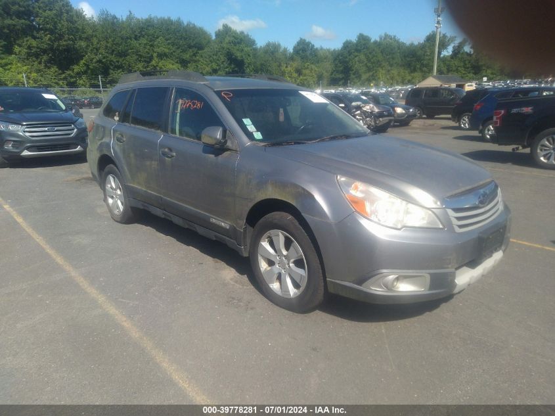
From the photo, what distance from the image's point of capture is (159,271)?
14.4ft

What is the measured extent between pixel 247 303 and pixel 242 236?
1.87 ft

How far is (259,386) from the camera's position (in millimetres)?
2693

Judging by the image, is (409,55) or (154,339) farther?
(409,55)

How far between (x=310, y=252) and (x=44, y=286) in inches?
101

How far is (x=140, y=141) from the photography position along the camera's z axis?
4.99m

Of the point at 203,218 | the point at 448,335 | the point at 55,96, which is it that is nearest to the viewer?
the point at 448,335

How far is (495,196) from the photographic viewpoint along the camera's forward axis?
3598 mm

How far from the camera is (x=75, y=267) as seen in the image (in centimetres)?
452

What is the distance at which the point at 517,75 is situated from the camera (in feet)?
7.32

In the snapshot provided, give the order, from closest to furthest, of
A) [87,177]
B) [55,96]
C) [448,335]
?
[448,335] < [87,177] < [55,96]

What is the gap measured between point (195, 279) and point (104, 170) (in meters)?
2.57

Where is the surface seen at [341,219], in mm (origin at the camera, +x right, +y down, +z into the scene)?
(441, 76, 3055)

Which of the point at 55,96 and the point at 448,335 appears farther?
the point at 55,96

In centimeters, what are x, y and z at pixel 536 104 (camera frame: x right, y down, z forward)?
(539, -215, 929)

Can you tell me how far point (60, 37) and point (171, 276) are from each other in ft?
206

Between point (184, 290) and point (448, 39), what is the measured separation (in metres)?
2.86

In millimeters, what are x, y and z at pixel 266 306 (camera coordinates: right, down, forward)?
(-92, 813, 3680)

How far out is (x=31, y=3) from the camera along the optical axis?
5966 cm

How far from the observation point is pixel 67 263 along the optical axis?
15.1ft

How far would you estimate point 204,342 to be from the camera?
10.4 feet

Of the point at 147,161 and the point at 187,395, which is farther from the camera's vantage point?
the point at 147,161

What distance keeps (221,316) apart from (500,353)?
6.63 ft
